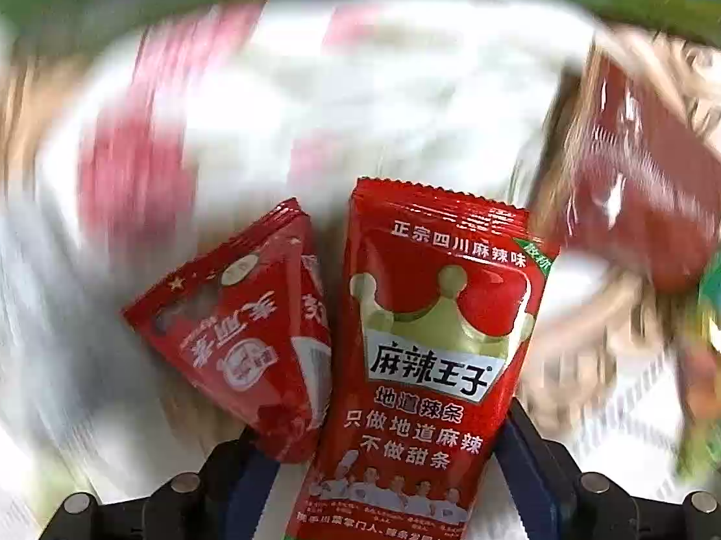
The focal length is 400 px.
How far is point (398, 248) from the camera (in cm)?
8.6
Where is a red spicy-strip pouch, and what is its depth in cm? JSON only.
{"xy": [416, 378], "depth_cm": 8.9}
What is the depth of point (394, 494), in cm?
8.9
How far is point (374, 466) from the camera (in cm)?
8.9
